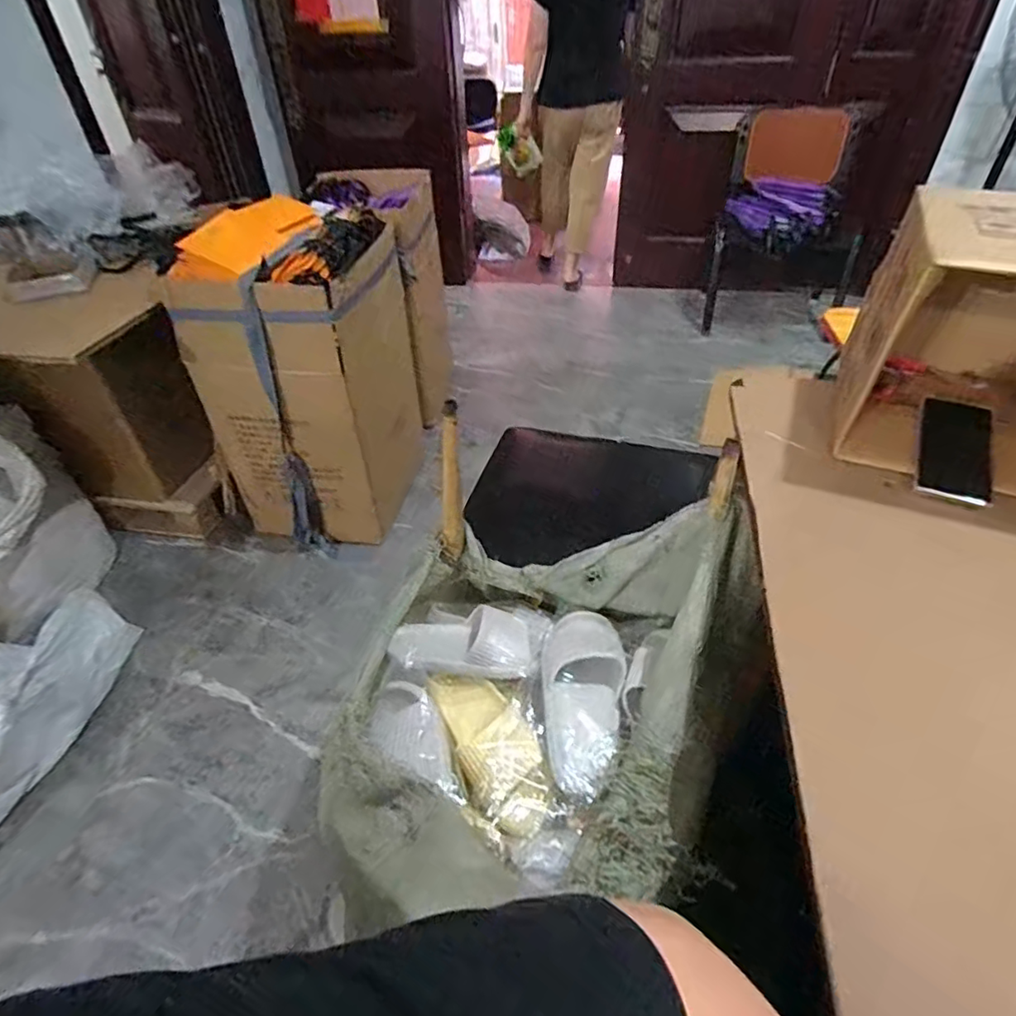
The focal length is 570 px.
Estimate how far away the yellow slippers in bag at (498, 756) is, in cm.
74.7
